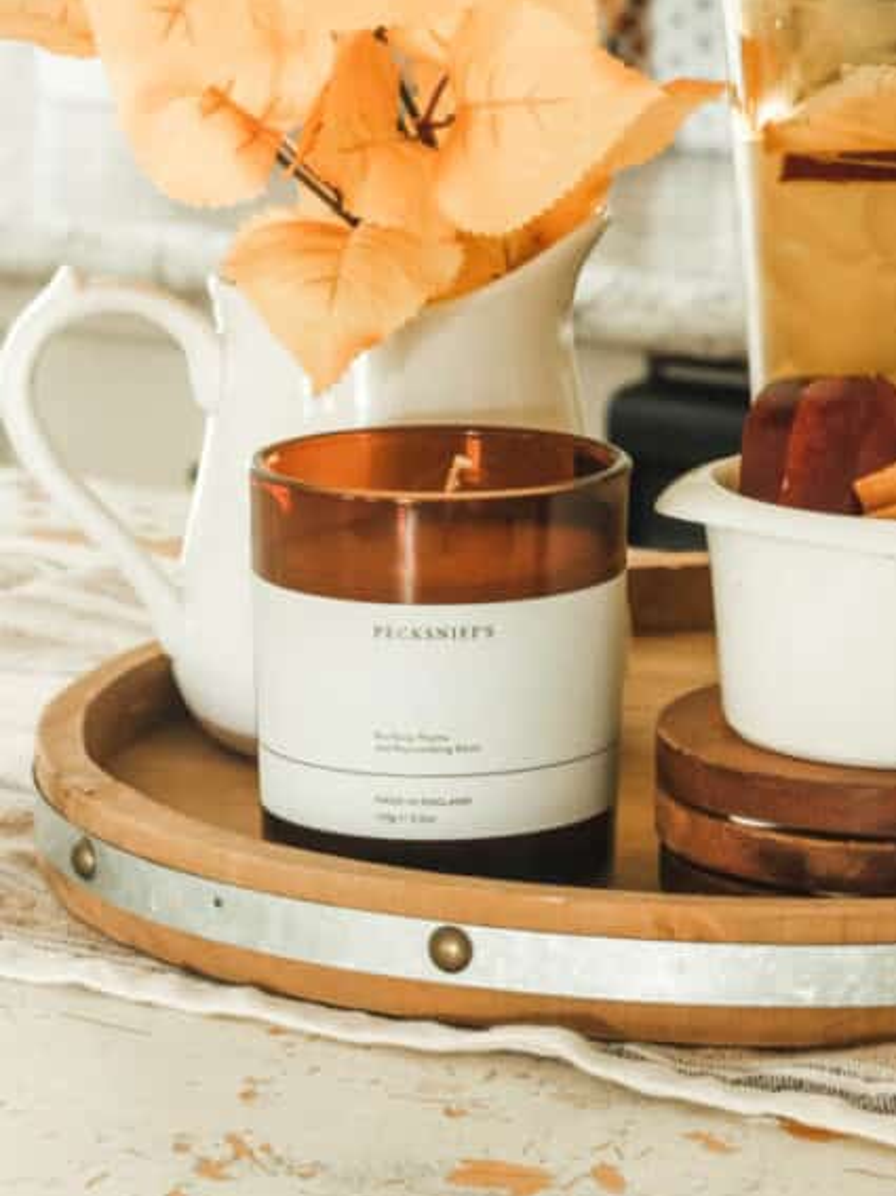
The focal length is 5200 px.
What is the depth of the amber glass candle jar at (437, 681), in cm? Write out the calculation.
Opposite edges: (437, 425), (440, 871)
Actual size ≈ 9.4 cm
Size in pixels = √((440 − 437)² + (871 − 425)²) = 446 px
Depth = focal length × actual size ÷ size in pixels = 5200 × 9.4 ÷ 446 = 109.6 cm
